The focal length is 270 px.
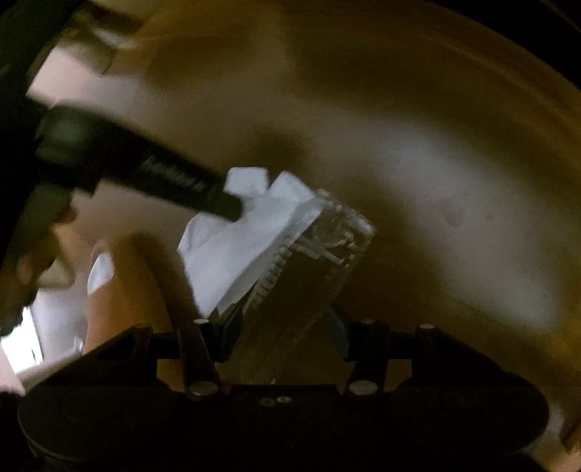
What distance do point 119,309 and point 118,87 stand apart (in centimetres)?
26.4

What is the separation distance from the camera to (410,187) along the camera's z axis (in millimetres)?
164

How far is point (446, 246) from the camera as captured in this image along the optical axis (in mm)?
159

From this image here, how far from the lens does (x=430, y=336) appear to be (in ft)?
0.257

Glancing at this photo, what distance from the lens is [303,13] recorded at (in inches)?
6.58

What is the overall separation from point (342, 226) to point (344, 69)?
0.385 ft

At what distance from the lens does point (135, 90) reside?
235 millimetres

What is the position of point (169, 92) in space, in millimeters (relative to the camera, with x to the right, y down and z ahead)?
(-117, -152, 221)

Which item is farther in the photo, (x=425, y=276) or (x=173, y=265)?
(x=173, y=265)

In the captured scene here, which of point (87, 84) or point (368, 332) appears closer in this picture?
point (368, 332)

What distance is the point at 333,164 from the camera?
0.180m

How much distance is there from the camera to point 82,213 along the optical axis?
286 mm

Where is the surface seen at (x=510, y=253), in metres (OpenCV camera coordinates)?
(0.158, 0.006, 0.143)

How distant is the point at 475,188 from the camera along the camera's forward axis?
0.147m

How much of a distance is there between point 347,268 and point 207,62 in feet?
0.720

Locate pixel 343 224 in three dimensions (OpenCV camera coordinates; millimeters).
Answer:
(37, -14, 175)

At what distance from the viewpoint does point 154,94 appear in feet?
0.743

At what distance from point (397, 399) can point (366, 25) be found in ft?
0.768

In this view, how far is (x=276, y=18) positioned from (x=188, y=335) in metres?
0.248

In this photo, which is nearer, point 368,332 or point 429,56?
point 368,332

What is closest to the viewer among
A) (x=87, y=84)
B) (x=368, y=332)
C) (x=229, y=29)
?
(x=368, y=332)

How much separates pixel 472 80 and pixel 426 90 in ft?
0.136

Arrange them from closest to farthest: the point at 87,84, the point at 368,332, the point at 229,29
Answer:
the point at 368,332 < the point at 229,29 < the point at 87,84
